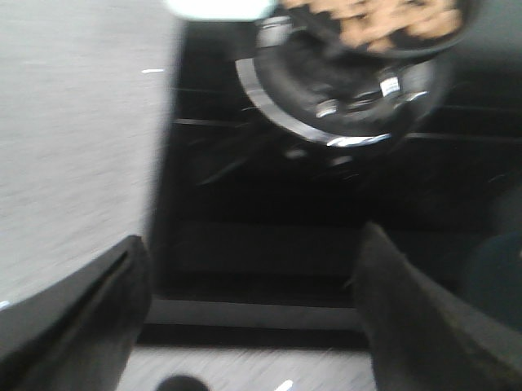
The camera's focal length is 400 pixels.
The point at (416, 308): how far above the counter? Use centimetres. ~19.3 cm.
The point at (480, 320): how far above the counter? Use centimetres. ~20.4 cm.
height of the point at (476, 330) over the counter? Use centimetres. ~20.6 cm.
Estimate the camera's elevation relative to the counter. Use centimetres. ~27.8 cm.
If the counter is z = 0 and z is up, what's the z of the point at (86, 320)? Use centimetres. ~19.3 cm.
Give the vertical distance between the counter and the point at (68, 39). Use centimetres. ~0.0 cm.
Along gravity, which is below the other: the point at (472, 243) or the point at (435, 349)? The point at (472, 243).
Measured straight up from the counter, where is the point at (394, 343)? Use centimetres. ~18.2 cm.
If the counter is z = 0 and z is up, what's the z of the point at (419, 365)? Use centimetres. ~19.1 cm.
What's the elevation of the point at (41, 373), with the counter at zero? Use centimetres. ~20.3 cm.
